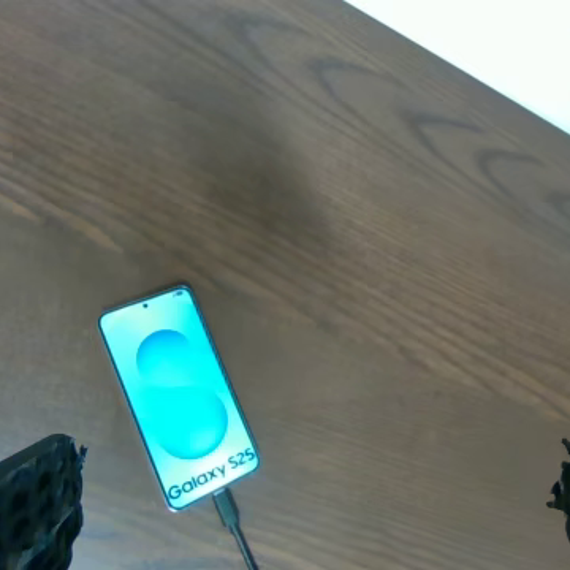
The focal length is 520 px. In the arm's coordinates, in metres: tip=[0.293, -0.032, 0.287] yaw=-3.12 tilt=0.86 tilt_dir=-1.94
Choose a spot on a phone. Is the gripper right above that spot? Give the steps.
Phone: pixel (167, 363)
Where the gripper would land: (142, 457)
Gap right in the picture: about 0.008 m
Gap up in the picture: about 0.064 m
Picture right, in the arm's axes = (cos(yaw), sin(yaw)) = (cos(-3.12), sin(-3.12)) = (-1.000, -0.022)
Picture up, in the arm's axes = (-sin(yaw), cos(yaw)) = (0.022, -1.000)
Move = gap right * picture right + gap up * picture up = 0.008 * (-1.000, -0.022) + 0.064 * (0.022, -1.000) = (-0.007, -0.064) m
New position = tip + move = (0.293, -0.032) + (-0.007, -0.064) = (0.286, -0.096) m
Length of the move = sqrt((-0.007)^2 + (-0.064)^2) = 0.064 m
Lined up (within 0.02 m)? 0.064 >= 0.02, so no
